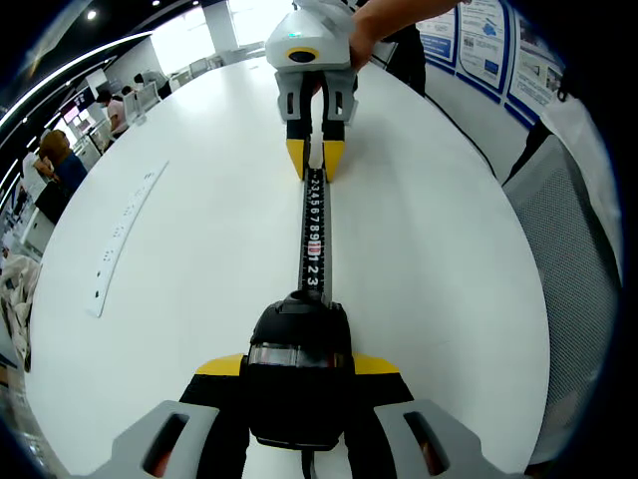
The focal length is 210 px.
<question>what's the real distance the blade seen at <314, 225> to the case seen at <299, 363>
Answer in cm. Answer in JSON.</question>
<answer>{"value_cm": 13.9}</answer>
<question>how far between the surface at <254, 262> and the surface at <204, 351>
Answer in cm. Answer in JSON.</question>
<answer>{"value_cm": 9.2}</answer>
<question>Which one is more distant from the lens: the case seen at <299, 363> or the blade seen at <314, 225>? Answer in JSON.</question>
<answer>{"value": "blade"}</answer>
